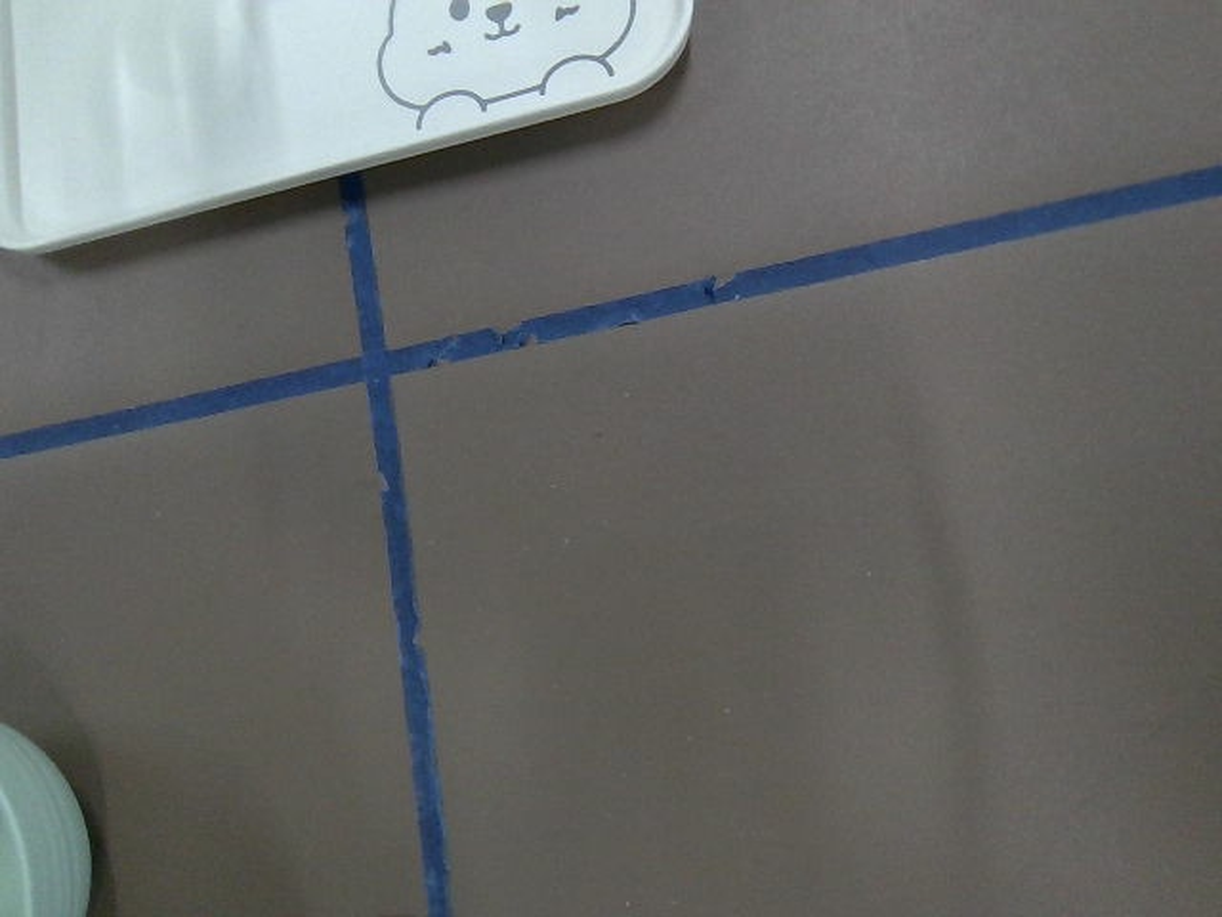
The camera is 308 mm above the table.
